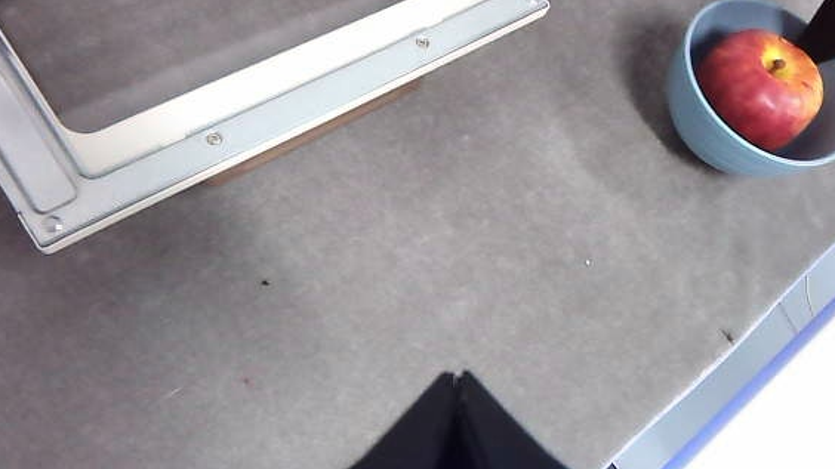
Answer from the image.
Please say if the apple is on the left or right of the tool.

right

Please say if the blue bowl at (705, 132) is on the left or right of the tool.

right

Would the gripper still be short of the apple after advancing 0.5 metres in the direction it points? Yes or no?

no

